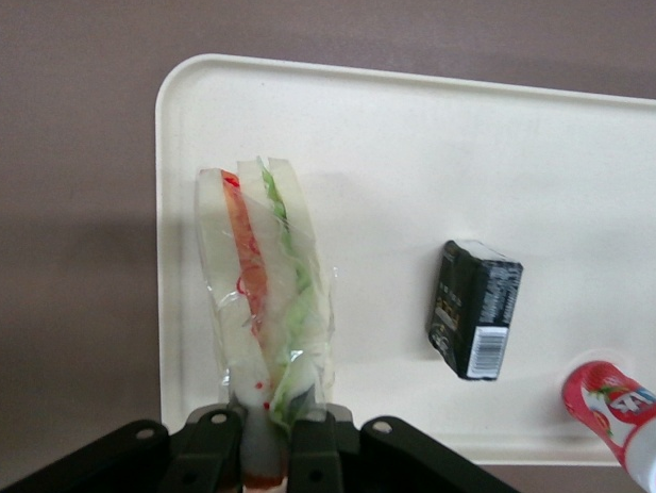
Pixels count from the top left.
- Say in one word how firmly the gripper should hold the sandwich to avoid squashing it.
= Gently
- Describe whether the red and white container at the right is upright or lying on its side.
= The red and white container is lying on its side.
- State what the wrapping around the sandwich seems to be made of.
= The wrapping seems to be made of clear plastic.
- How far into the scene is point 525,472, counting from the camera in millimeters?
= 330
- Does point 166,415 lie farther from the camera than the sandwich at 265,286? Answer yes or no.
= Yes
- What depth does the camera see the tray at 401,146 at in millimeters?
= 259
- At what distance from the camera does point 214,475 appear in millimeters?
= 88
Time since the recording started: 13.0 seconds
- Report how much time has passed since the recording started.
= 13.0 seconds have passed since the recording started.
